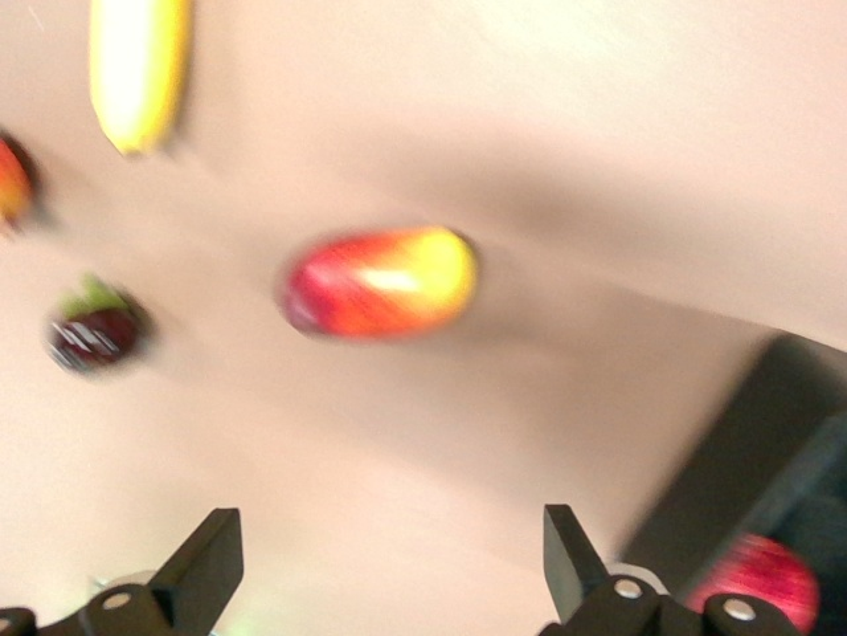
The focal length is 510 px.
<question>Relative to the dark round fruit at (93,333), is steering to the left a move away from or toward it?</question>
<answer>Toward.</answer>
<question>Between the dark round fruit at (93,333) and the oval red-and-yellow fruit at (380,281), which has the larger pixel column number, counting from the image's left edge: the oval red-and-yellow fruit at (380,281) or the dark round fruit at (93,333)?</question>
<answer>The oval red-and-yellow fruit.</answer>
